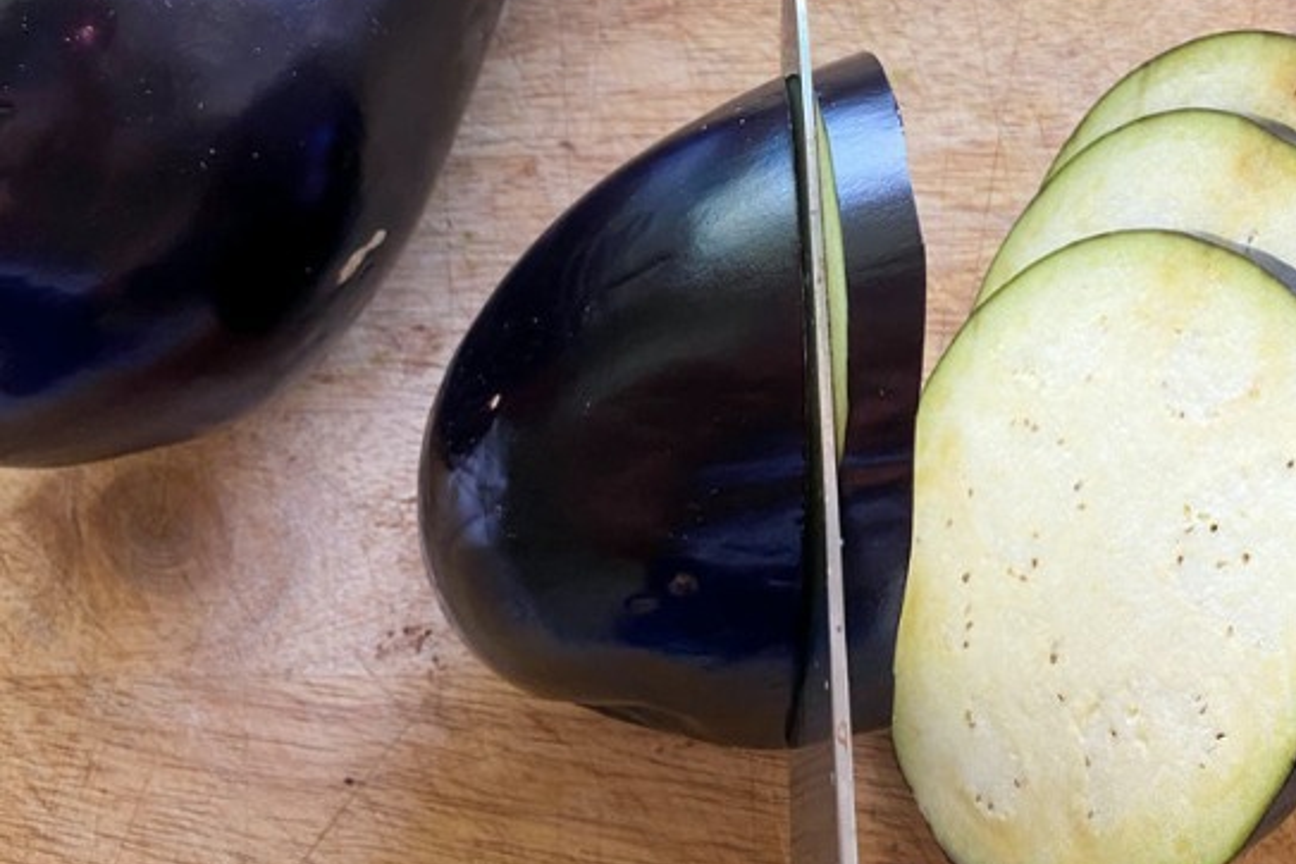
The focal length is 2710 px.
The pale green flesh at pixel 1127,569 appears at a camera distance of 39.8 cm.
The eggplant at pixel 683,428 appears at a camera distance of 39.5 cm.
